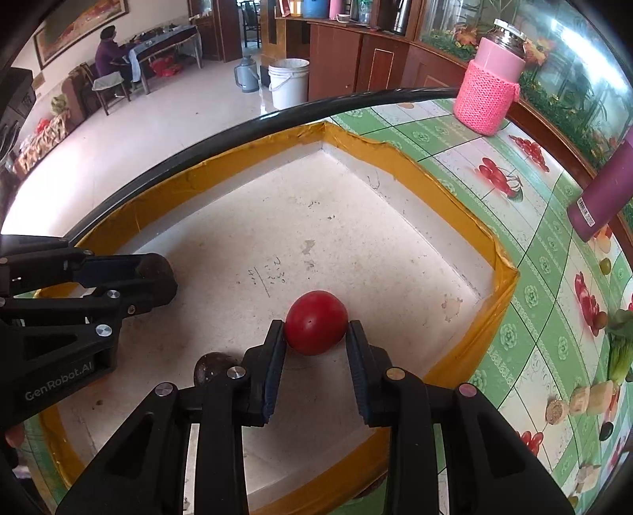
When the wrist drifts right in the image from above the red tomato seen at <317, 322>, is it going toward or away from the pink knitted jar seen at <491, 95>?
toward
A shout from the camera bounces off each object. Which of the pink knitted jar seen at <491, 95> or the red tomato seen at <317, 322> sends its echo back slower?
the pink knitted jar
After a quarter turn to the left, which edge would the pink knitted jar seen at <491, 95> be closer to, the top or bottom?
top
